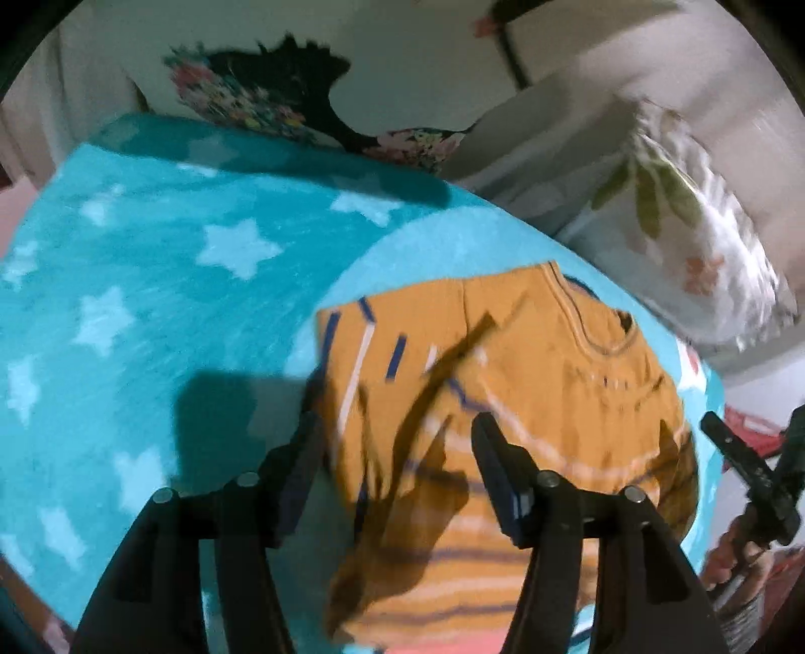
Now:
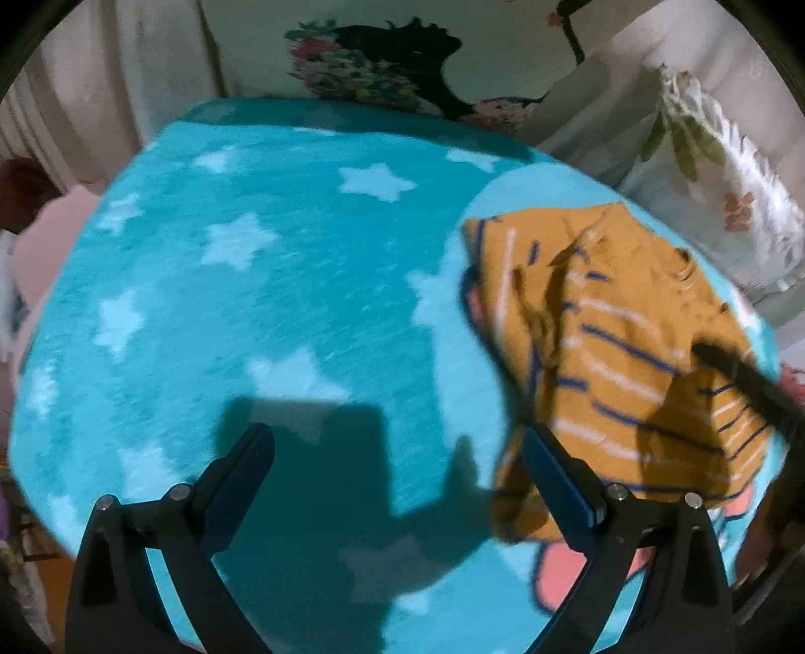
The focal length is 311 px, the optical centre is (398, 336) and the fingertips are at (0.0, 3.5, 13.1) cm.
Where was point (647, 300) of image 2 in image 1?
[549, 406]
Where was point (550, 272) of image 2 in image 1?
[419, 385]
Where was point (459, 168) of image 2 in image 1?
[343, 222]
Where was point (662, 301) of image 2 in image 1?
[570, 404]
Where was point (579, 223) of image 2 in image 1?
[481, 302]
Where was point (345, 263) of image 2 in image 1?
[189, 359]
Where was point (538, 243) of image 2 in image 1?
[406, 341]
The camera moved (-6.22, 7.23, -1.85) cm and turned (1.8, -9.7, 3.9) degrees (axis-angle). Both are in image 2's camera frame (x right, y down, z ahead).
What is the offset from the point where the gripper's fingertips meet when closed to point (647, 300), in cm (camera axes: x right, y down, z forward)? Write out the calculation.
Same point in image 1: (549, 406)
Lens distortion: too large to triangulate
Depth ~ 17.8 cm
Right of the camera ~ 18.9 cm
Down from the camera ~ -2.7 cm
From the fingertips = (right, down, depth) - fingertips = (18.9, -2.7, 17.8) - (0.0, 3.5, 13.1) = (18.9, -6.2, 4.7) cm
Between the fingers? no
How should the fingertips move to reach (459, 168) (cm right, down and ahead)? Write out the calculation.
Same point in image 1: (343, 222)
Lens distortion: too large to triangulate
Depth ~ 23.9 cm
Right of the camera ~ 5.3 cm
Down from the camera ~ -14.6 cm
From the fingertips = (right, down, depth) - fingertips = (5.3, -14.6, 23.9) - (0.0, 3.5, 13.1) = (5.3, -18.1, 10.8) cm
Between the fingers? no
